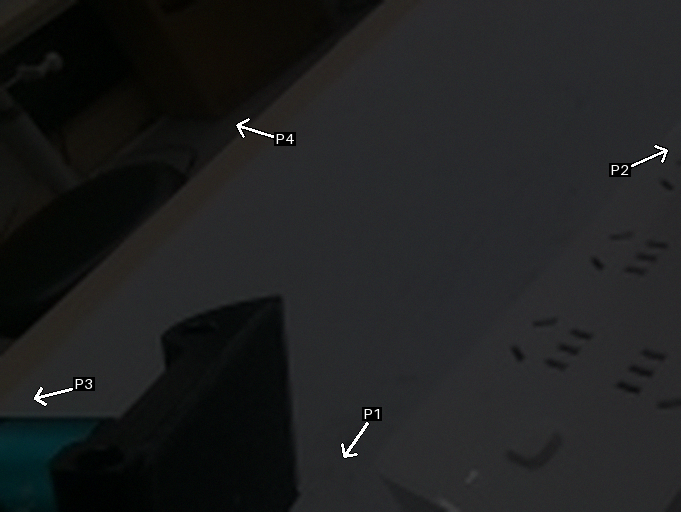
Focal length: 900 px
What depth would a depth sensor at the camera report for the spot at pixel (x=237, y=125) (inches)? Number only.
100.5
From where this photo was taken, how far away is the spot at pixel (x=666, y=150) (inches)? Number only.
12.0
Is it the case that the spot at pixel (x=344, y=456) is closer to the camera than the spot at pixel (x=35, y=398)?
yes
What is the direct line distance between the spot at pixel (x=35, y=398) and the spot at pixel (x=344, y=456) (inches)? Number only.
7.4
